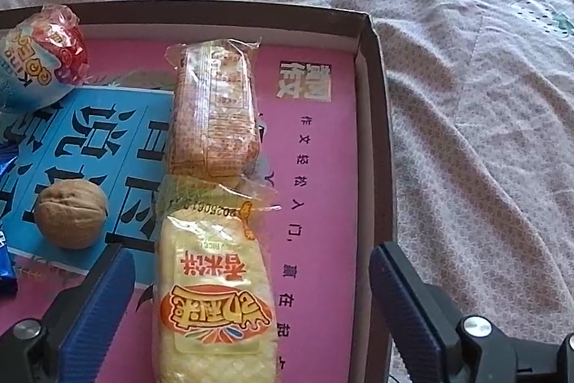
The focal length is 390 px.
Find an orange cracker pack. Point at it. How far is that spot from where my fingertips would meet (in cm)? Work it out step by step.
Where the fingertips would meet: pixel (258, 252), depth: about 12.9 cm
Orange cracker pack: pixel (213, 114), depth: about 17.8 cm
Forward = object depth - fingertip depth = 17.8 - 12.9 = 4.9 cm
Right of the fingertips: about -2.0 cm
Down from the fingertips: about -5.0 cm
Straight-line distance = sqrt(forward^2 + right^2 + down^2) = sqrt(4.9^2 + (-2.0)^2 + (-5.0)^2) = 7.3 cm
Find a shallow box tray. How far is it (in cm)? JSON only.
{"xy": [377, 145], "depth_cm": 17.6}
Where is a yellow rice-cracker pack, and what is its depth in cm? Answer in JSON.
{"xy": [217, 325], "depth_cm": 11.4}
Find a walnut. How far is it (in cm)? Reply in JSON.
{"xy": [69, 212], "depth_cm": 14.7}
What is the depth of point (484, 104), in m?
0.213
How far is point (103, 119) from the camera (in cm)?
21.6
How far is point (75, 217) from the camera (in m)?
0.148
